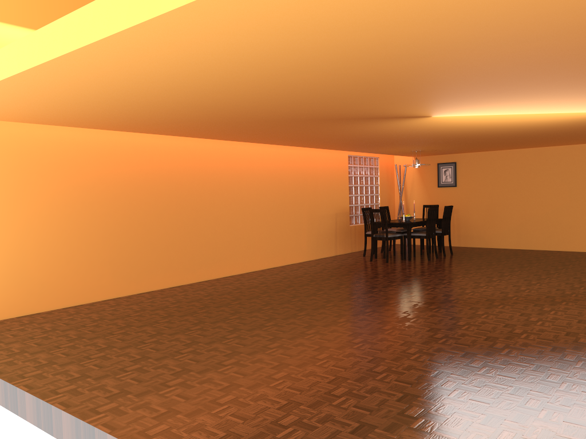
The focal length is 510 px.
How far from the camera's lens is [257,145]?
7076 millimetres

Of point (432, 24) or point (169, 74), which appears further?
point (169, 74)

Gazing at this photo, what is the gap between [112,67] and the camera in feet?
8.43

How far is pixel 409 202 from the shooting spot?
9.98 m

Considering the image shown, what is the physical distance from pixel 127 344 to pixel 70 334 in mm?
645

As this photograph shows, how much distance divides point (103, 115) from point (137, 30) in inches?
85.0

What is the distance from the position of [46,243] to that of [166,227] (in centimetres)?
139

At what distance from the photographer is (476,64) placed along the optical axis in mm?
2729

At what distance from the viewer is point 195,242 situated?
624 cm

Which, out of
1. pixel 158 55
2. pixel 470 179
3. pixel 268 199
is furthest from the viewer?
pixel 470 179

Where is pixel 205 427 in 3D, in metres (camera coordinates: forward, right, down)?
(2.30, -0.40, 0.94)

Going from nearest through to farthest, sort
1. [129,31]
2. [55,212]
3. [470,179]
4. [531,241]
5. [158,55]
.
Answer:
[129,31], [158,55], [55,212], [531,241], [470,179]

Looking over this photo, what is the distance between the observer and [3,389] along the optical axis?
2.99 meters

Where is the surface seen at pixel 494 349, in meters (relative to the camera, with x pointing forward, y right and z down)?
(3.29, 1.31, 0.84)

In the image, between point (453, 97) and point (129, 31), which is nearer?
point (129, 31)

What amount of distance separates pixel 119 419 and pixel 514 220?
7.90 meters

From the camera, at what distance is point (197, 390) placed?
2746 mm

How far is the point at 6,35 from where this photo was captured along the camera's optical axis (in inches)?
179

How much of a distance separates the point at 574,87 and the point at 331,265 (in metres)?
4.47

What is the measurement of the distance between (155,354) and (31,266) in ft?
6.79

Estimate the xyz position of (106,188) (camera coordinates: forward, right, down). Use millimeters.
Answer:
(5314, -1957, -321)

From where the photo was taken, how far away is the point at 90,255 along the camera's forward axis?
5.18 m

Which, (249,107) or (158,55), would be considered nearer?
(158,55)
